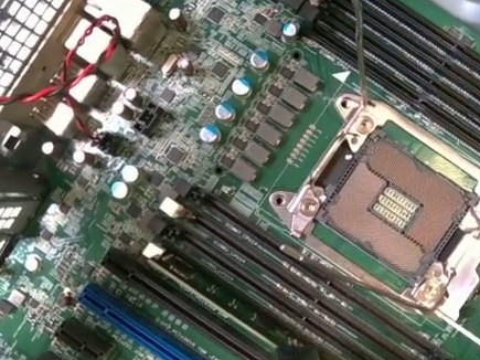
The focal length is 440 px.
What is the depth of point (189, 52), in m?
0.210
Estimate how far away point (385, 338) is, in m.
0.207
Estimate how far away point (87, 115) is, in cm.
20.9
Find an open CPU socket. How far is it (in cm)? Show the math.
Location: (395, 200)
Edge pixels: (342, 170), (445, 244)
Span in the image = sqrt((445 - 342)^2 + (244 - 170)^2) = 127 px
Physical span ≈ 6.0 cm
Depth = focal length * physical span / span in the image = 440 * 6.0 / 127 = 20.8 cm
